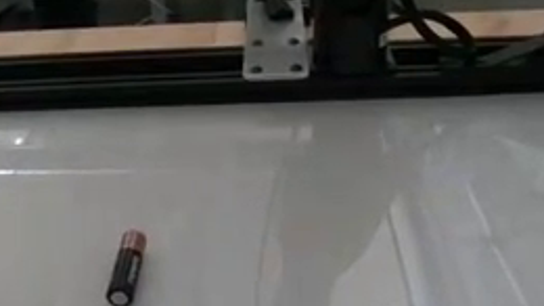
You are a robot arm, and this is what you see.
- How far is the spot at (137, 193) away from the spot at (197, 267) (centimetres)? Answer in a sentence.
- Taking depth into account, the spot at (137, 193) and the spot at (197, 267) are 8.4 cm apart.
- What is the distance between the camera and the spot at (84, 219) (centimetres)? Answer in a sentence.
- The spot at (84, 219) sits 39.7 cm from the camera.
- Looking at this photo, is the spot at (421, 122) or the spot at (538, 187) farther from where the picture was taken? Answer in a sentence.
- In terms of distance to the camera, between the spot at (421, 122) and the spot at (538, 187) the larger belongs to the spot at (421, 122).
- need distance the spot at (348, 256) to the spot at (84, 219)
Measure in centimetres. Answer in a sentence.
- The real-world distance between the spot at (348, 256) and the spot at (84, 219) is approximately 15.7 cm.
- The spot at (421, 223) from the spot at (421, 122), distance (centimetres)? Answer in a sentence.
- A straight line from the spot at (421, 223) to the spot at (421, 122) would be 11.7 cm long.
- Which is at a greater distance from the camera, the spot at (137, 193) or the spot at (197, 267)? Answer in a sentence.
- Seen from the camera, of the spot at (137, 193) and the spot at (197, 267) the further one is the spot at (137, 193).
- Please report the distance between the lens and the spot at (348, 256). Measure in centimetres. Answer in a sentence.
- The spot at (348, 256) appears at a camera distance of 36.1 cm.
- Distance of the spot at (421, 223) from the lens (centimetres)? Answer in a sentence.
- The spot at (421, 223) lies at roughly 38.6 cm from the camera.
